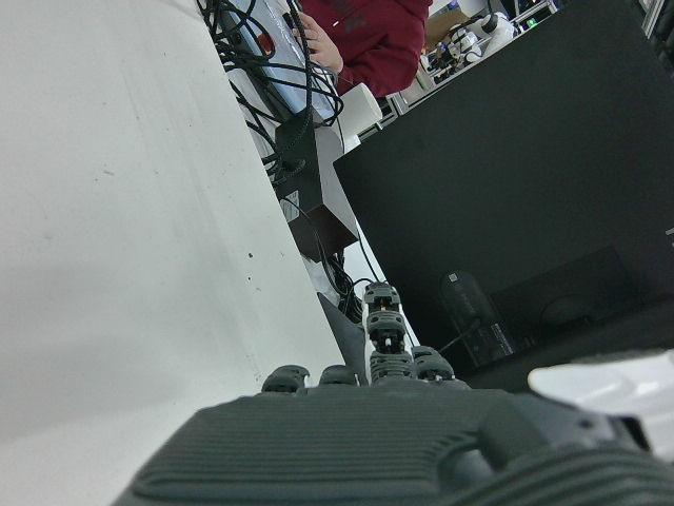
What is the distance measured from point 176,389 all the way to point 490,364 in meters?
0.320

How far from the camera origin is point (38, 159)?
0.248m

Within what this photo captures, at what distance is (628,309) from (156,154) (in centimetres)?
39.9

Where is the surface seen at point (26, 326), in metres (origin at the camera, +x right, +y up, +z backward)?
(-0.130, -0.029, -0.203)

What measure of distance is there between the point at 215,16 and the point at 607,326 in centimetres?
51.6

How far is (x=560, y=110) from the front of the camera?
44.1 centimetres

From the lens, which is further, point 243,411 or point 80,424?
point 80,424

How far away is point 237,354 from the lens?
31.0 cm

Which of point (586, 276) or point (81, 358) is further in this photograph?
point (586, 276)

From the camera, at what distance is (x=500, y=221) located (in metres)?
0.482

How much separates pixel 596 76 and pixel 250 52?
1.347ft

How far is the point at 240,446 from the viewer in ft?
0.248

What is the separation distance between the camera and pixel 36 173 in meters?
0.243

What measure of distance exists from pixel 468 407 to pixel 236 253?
296mm

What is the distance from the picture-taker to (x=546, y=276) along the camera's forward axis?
1.536 feet

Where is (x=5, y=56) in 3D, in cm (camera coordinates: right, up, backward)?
(-18.0, 10.8, -26.2)

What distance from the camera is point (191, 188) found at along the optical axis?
34.8 centimetres

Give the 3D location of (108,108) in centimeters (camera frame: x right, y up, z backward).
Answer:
(-14.7, 9.5, -31.2)

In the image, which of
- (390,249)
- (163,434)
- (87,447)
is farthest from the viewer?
(390,249)

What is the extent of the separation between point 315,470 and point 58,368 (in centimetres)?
18.1

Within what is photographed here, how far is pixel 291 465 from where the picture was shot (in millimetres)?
71

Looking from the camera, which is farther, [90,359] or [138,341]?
[138,341]

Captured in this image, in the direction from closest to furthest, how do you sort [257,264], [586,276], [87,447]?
1. [87,447]
2. [257,264]
3. [586,276]
